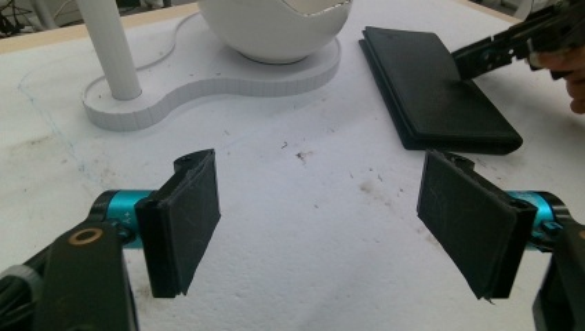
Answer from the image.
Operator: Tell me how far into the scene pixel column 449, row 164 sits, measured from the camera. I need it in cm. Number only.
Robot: 9
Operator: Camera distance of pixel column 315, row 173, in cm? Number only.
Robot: 21
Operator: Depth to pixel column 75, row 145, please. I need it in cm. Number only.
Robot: 20
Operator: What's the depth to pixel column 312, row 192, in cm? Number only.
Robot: 20
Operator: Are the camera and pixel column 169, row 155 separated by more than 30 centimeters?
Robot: no
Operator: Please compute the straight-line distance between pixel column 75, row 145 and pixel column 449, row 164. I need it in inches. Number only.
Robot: 9
